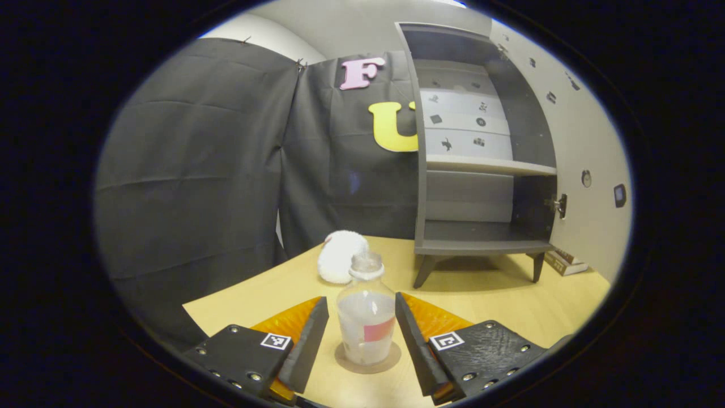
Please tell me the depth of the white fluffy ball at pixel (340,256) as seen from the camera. 45.6cm
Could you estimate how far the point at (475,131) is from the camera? 53.3cm
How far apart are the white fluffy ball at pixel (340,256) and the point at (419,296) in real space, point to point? 23.7cm
